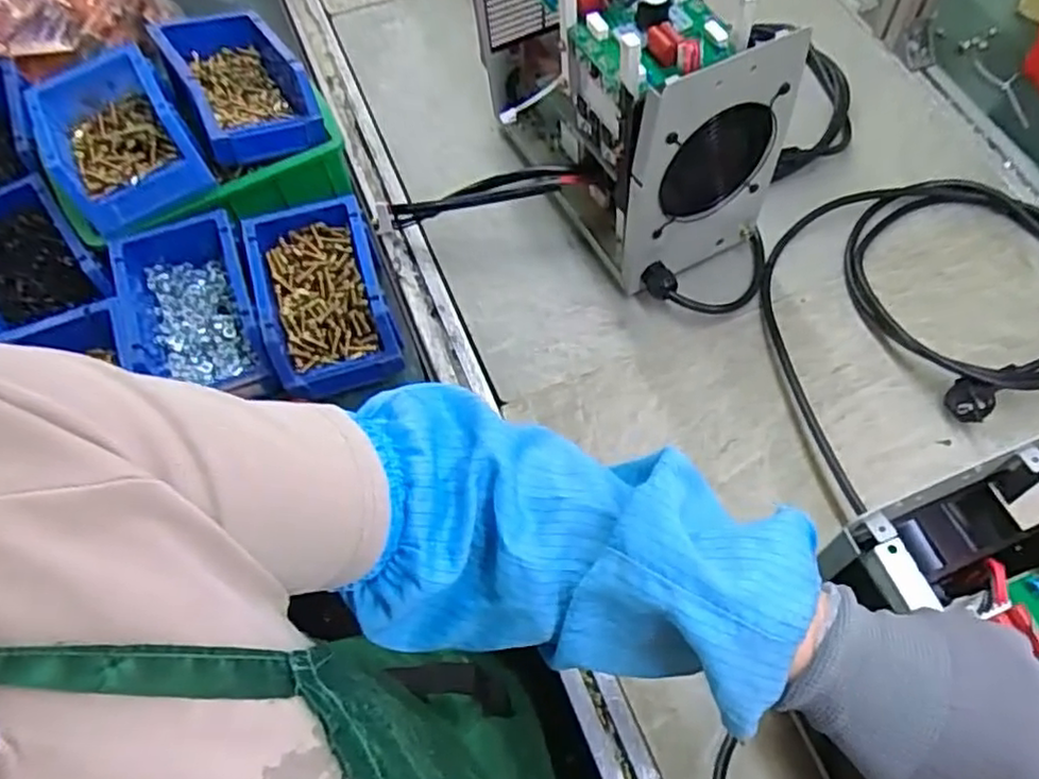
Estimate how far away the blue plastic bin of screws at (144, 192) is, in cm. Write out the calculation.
Edge pixels: (72, 66), (160, 224)
Physical size ≈ 16.0 cm
Size in the image = √((160 − 72)² + (224 − 66)²) = 181 px
Focal length ≈ 700 px
Distance from the camera = focal length × physical size ÷ size in the image = 700 × 16.0 ÷ 181 = 61.9 cm
